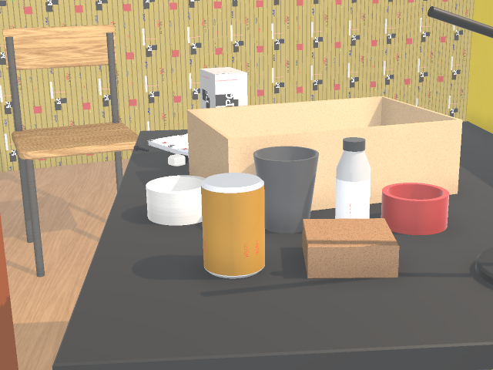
Along the camera's viewing axis, the bottle at column 353, row 181 is 93.9 cm out.
The depth of the box at column 350, row 248 is 81.5 cm.
From the camera's viewpoint, the farther of pixel column 444, row 181 and pixel column 308, row 263 is pixel column 444, row 181.
